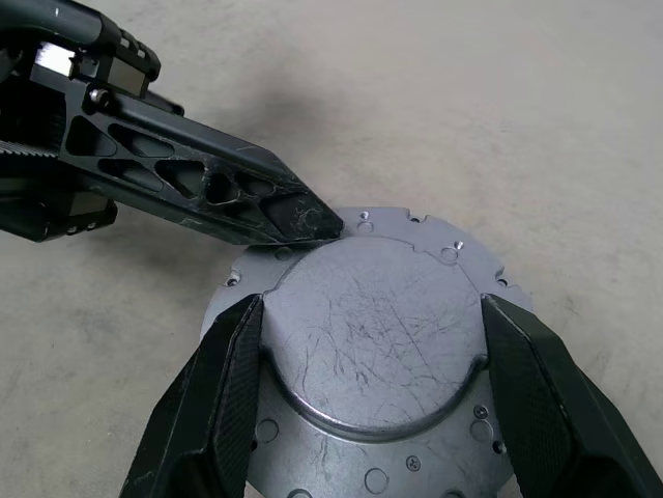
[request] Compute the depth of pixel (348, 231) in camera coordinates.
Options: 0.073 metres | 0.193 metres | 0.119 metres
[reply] 0.119 metres
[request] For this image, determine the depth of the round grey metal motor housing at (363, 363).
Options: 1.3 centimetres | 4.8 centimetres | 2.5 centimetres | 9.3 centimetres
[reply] 9.3 centimetres
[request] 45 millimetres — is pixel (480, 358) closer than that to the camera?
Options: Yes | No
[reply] No
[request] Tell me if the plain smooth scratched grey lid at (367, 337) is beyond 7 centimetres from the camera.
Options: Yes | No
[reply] Yes
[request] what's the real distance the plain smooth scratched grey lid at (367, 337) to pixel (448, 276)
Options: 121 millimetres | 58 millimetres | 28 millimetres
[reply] 28 millimetres
